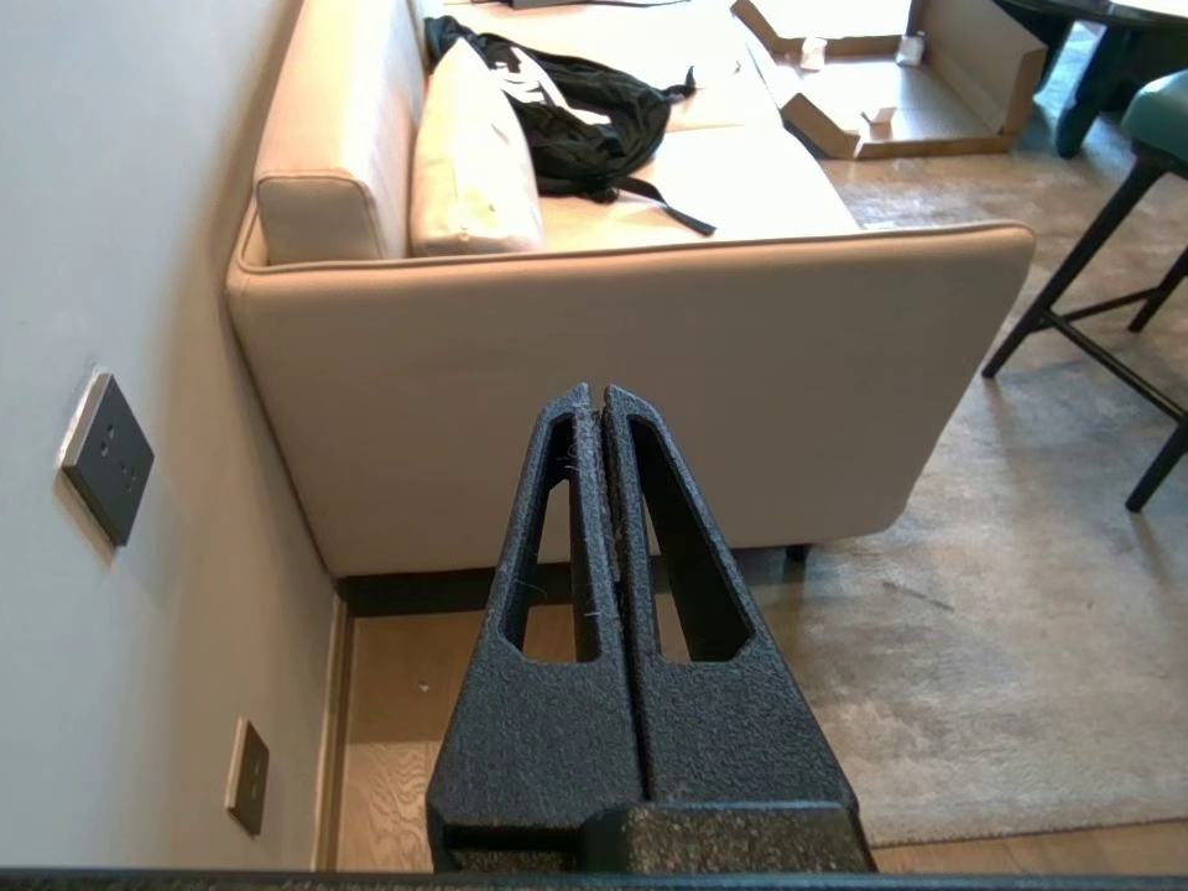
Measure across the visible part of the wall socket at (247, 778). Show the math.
True size ≈ 9.0 cm
Edges: (242, 825), (253, 726)
Size in the image = √((253 − 242)² + (825 − 726)²) = 100 px
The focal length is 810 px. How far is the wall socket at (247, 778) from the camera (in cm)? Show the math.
Distance from the camera = focal length × true size / size in the image = 810 × 9.0 / 100 = 72.9 cm
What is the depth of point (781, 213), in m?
1.302
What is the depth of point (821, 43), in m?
2.496
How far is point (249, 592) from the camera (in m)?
0.823
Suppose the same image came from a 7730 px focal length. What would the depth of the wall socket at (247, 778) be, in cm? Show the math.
Distance from the camera = focal length × true size / size in the image = 7730 × 9.0 / 100 = 695.7 cm
